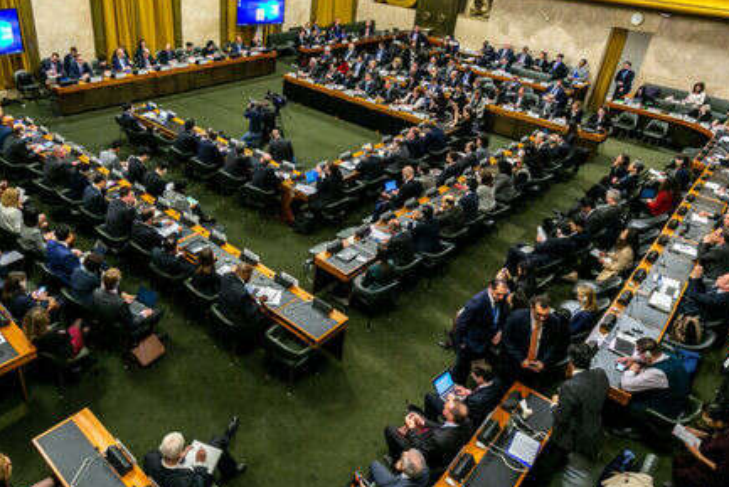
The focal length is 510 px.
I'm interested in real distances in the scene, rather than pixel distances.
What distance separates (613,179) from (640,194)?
95 centimetres

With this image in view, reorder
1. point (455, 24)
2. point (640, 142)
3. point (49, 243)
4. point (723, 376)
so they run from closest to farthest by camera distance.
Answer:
point (49, 243)
point (723, 376)
point (640, 142)
point (455, 24)

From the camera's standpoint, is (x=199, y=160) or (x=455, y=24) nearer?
(x=199, y=160)

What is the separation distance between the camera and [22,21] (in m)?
11.4

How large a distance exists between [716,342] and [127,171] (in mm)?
8696

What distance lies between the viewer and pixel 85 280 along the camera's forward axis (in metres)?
5.23

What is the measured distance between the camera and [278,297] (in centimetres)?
594

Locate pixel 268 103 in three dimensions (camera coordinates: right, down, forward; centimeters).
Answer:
(-219, -316, 1111)

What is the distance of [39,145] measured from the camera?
824 centimetres

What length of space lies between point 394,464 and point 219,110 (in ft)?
34.8

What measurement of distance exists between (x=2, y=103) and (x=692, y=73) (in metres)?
18.0

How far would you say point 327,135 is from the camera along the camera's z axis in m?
12.5

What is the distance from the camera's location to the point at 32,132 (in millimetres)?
8575

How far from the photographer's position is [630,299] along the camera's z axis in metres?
6.94

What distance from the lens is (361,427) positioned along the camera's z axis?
566 centimetres

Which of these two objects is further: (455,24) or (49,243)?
(455,24)

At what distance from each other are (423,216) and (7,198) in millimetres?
5603

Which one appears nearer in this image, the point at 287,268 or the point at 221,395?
the point at 221,395

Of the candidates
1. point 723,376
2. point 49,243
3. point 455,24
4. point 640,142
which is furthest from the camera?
point 455,24

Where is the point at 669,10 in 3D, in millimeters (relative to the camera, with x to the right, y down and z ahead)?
(7586, -5982, 14071)

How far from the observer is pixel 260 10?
1675 centimetres

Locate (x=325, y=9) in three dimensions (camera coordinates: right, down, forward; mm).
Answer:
(-1640, -9612, 20250)

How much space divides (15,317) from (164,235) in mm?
2015
